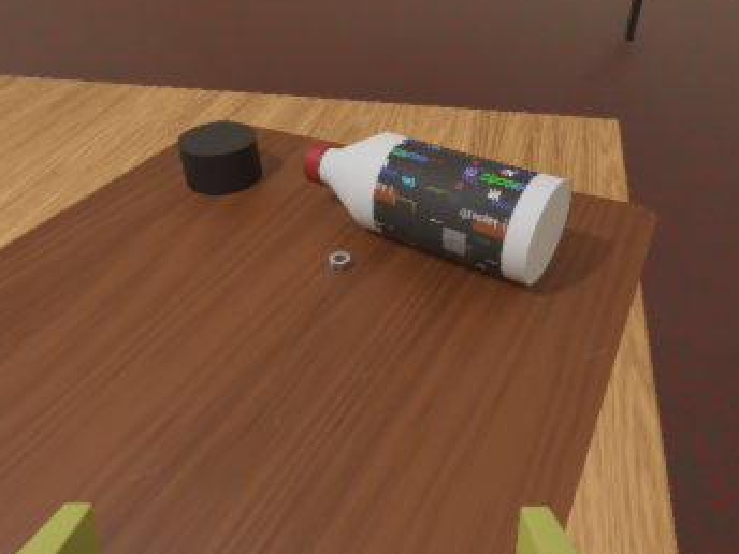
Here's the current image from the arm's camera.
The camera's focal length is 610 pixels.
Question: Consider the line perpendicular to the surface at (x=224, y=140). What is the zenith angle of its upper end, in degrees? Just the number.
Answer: 0

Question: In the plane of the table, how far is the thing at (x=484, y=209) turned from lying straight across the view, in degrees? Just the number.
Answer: 35

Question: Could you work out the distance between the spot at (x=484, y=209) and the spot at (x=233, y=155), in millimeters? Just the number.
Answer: 213

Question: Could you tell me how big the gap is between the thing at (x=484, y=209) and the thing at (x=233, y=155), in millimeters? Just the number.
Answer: 61

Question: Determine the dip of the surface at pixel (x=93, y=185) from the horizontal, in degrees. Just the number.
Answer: 0

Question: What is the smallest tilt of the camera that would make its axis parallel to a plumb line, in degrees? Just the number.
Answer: 53

